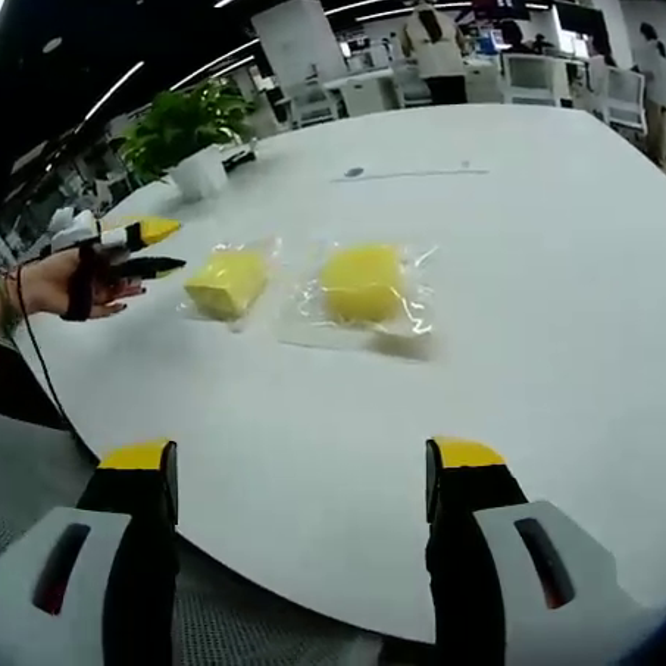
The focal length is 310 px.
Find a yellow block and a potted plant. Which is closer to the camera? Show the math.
Yellow block: at (362, 280), depth ≈ 27.1 cm
Potted plant: at (172, 143), depth ≈ 62.2 cm
Compare the depths: 27.1 < 62.2
Closer to the camera: yellow block
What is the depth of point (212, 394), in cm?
29.0
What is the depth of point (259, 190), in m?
0.672
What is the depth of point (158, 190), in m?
1.307
